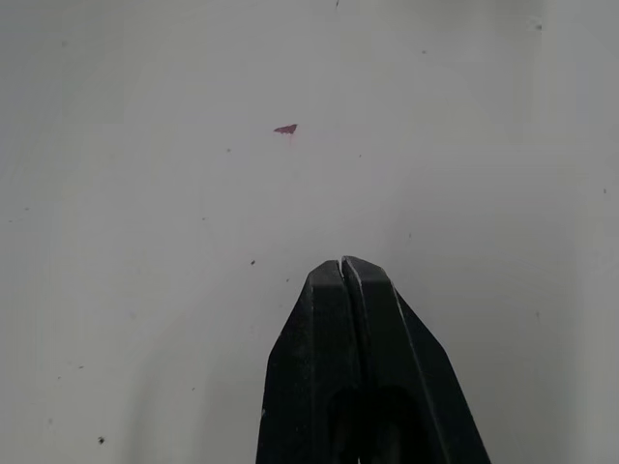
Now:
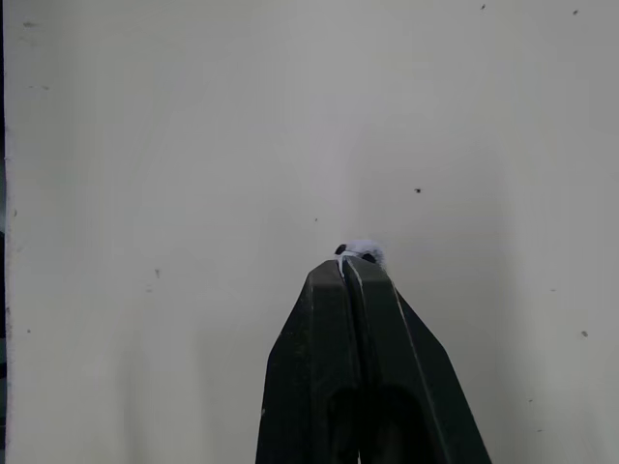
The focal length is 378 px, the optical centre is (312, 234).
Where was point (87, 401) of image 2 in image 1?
out of view
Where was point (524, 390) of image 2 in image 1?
out of view
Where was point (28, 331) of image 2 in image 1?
out of view
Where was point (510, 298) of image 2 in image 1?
out of view
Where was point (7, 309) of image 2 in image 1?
out of view
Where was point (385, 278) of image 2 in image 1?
on the gripper
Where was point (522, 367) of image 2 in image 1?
out of view
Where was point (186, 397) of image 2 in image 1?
out of view
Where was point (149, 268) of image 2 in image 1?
out of view
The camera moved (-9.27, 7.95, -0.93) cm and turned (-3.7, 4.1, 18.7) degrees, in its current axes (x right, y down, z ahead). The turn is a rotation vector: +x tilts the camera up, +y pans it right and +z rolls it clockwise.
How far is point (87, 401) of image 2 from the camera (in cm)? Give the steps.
Same point in image 1: out of view, so can't triangulate
Depth: about 12.4 cm
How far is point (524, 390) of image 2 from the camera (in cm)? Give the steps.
Same point in image 1: out of view, so can't triangulate
Depth: about 11.7 cm
